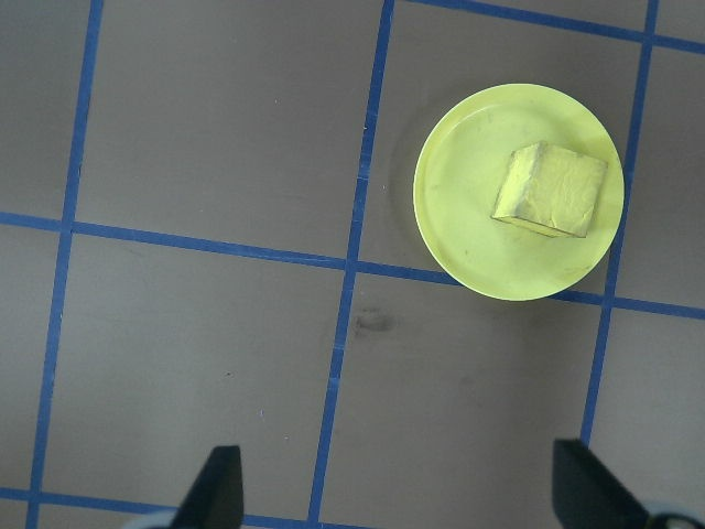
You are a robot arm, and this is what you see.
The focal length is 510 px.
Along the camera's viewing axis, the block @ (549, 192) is 0.39 meters out.
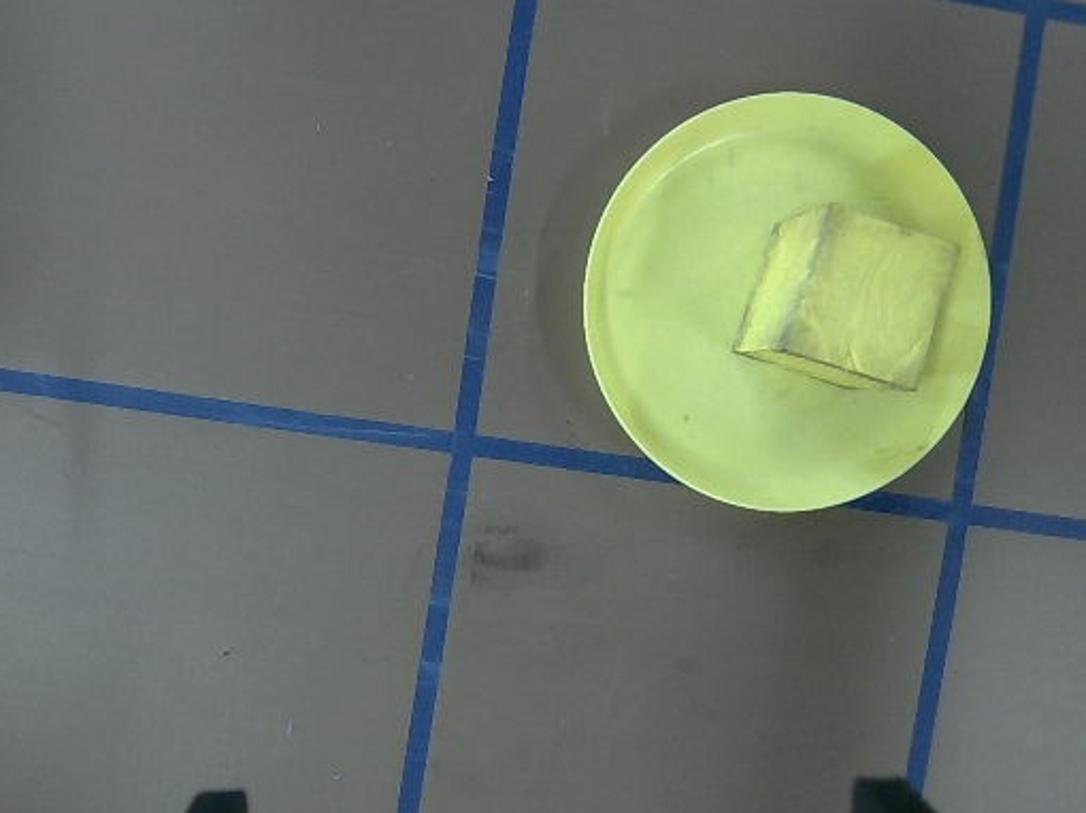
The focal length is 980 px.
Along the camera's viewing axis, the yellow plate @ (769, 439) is 0.45 meters out.
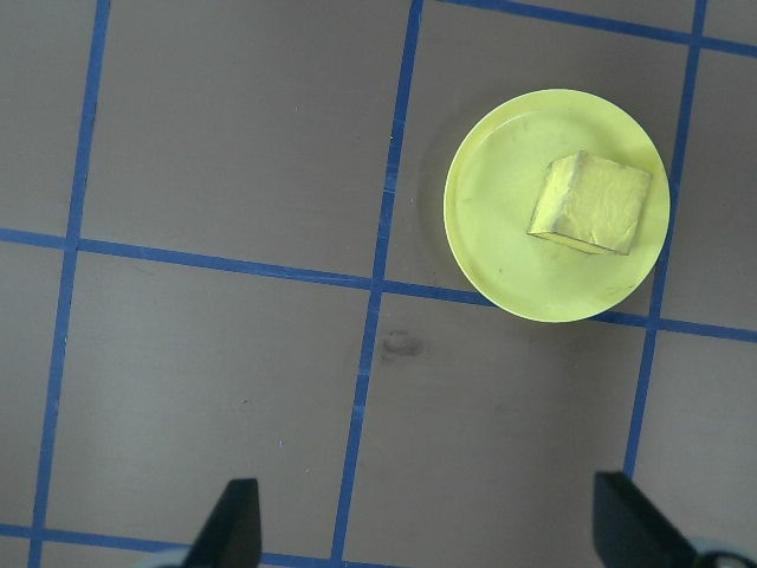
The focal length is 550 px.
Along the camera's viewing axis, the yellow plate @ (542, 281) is 0.45 meters out.
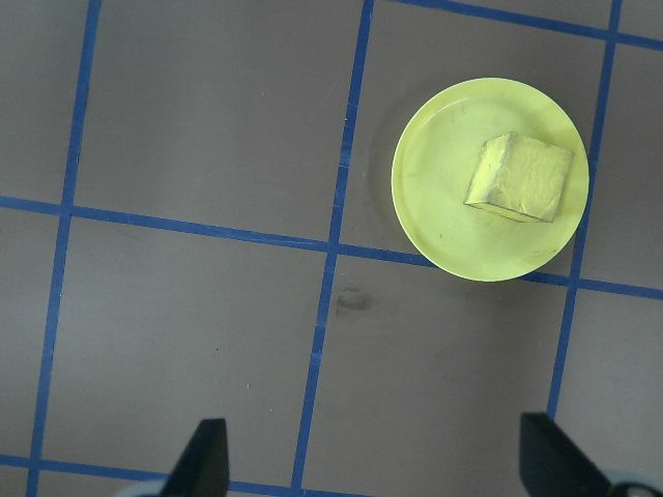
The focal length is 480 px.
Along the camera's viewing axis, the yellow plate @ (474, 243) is 0.45 meters out.
